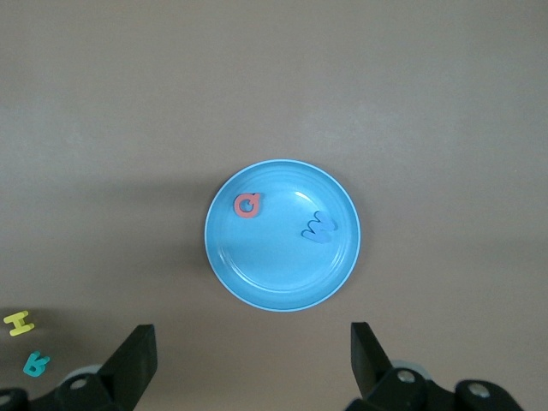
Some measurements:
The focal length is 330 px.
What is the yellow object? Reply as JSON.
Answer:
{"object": "letter H"}
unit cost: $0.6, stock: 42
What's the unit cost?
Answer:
$0.6 per unit
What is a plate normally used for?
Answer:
A plate is normally used for holding or serving food.
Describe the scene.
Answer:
A round blue plate sits on a plain greyish-beige surface, with a reddish letter and a blue letter on it. A yellow letter and a teal letter lie off to the lower left. Two black gripper fingers reach in from the bottom edge.
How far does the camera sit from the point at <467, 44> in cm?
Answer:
~40.2 centimetres.
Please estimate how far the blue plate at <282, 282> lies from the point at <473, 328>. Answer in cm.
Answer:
~26.8 centimetres.
